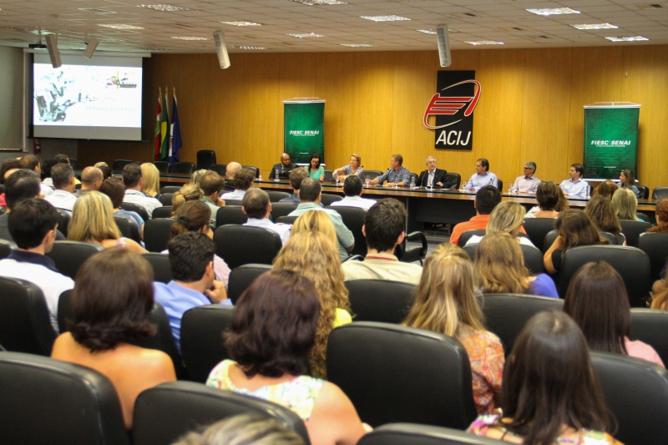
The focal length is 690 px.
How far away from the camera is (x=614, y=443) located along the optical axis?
160cm

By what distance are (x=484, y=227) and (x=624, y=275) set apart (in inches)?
61.7

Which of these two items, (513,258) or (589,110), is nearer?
(513,258)

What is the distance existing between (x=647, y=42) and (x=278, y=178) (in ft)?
22.6

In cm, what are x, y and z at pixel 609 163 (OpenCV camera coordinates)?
(498, -107, 1242)

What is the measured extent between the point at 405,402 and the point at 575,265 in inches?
96.4

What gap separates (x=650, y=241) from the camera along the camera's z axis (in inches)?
206

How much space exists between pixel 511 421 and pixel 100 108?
1573 centimetres

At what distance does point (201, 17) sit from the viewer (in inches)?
425

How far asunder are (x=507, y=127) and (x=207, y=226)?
33.1ft

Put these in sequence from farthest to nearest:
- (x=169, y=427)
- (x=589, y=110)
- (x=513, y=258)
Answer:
1. (x=589, y=110)
2. (x=513, y=258)
3. (x=169, y=427)

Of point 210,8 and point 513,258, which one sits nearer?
point 513,258

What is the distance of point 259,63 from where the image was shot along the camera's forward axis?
15961 mm

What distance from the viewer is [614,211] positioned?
5387mm

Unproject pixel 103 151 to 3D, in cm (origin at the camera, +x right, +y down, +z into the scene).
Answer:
(-587, -181, 1750)

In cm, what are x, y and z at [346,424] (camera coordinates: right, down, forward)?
(3, 52, 176)

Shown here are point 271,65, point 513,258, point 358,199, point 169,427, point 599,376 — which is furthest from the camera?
point 271,65

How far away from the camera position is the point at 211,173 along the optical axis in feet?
21.6

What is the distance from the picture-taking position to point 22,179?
4.97 metres

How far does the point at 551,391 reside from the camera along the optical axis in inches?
62.2

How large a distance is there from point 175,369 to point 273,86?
1360 cm

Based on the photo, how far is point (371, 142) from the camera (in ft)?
48.7

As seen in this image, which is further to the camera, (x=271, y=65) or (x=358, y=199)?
(x=271, y=65)
